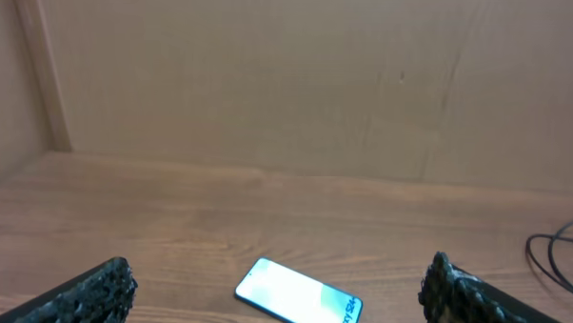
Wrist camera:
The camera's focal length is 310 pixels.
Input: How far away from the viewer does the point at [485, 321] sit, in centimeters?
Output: Maybe 6.9 cm.
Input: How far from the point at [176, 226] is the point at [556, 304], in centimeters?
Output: Close to 57.9 cm.
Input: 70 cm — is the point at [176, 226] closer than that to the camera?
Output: Yes
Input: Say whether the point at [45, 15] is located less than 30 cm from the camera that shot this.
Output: No
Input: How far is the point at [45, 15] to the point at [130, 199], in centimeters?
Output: Close to 38.2 cm.
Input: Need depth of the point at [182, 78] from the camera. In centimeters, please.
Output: Around 62.5 cm.
